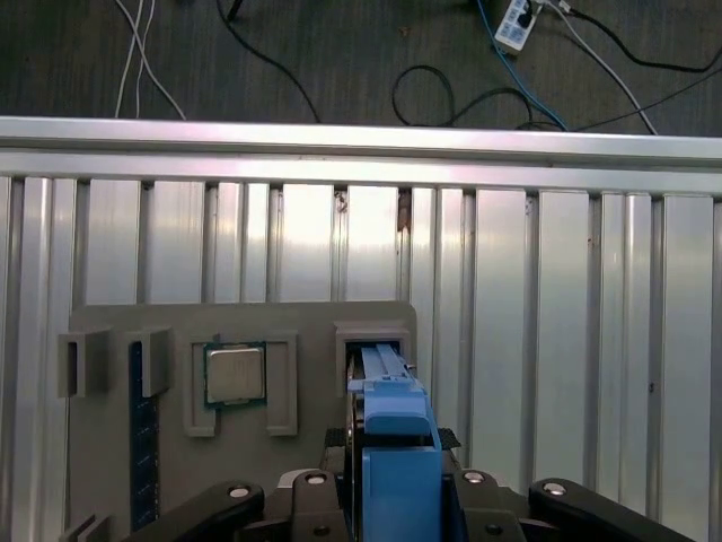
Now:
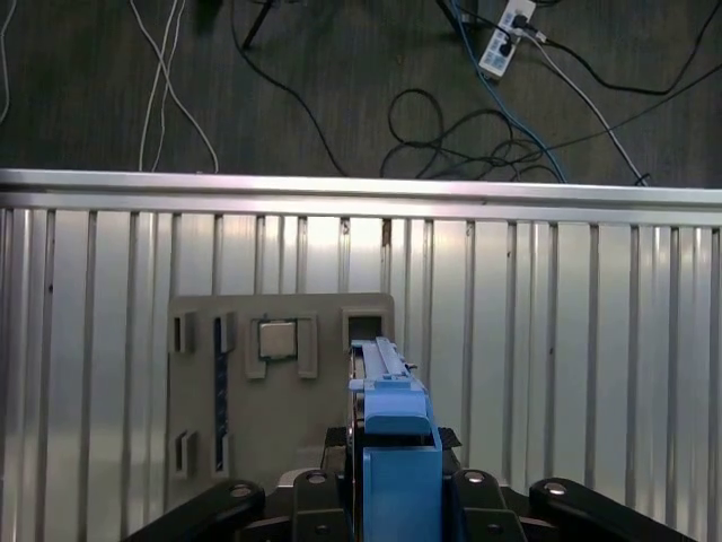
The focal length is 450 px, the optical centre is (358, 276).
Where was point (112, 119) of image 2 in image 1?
[80, 99]
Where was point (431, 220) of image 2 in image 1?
[472, 190]
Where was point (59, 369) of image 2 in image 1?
out of view
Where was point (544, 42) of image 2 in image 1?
[568, 12]
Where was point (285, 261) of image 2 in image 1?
[250, 253]
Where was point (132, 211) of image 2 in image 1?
[15, 176]
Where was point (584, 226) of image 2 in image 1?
[704, 199]
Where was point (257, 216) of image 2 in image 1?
[207, 183]
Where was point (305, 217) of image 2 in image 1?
[280, 185]
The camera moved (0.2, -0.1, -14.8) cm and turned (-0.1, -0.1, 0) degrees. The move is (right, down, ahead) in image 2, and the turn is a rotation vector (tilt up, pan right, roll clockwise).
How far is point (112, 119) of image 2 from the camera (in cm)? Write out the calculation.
Same point in image 1: (80, 99)
Lens distortion: small
Without the rotation = (80, 99) rotated by (0.1, 0.1, 0) degrees = (81, 98)
Parallax in x = 81 - 112 = -31 px
Pixels from centre = 81 - 358 = -277 px
Depth = (focal length × move right - pixels from centre × move ahead) / parallax = (450 × 0.2 - (-277) × (-14.8)) / (-31) = (90 - 4099.6) / (-31) = -4009.6 / (-31) = 129.3 cm
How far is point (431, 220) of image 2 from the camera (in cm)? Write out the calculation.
Same point in image 1: (472, 190)
Lens distortion: small
Without the rotation = (472, 190) rotated by (0.1, 0.1, 0) degrees = (473, 189)
Parallax in x = 473 - 431 = 42 px
Pixels from centre = 473 - 358 = 115 px
Depth = (focal length × move right - pixels from centre × move ahead) / parallax = (450 × 0.2 - 115 × (-14.8)) / 42 = (90 - (-1702)) / 42 = 1792 / 42 = 42.7 cm
